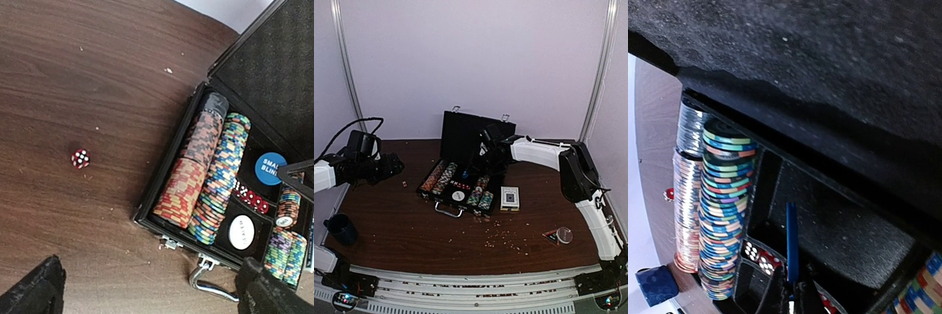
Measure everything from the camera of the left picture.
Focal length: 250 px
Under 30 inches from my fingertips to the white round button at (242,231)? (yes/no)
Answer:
yes
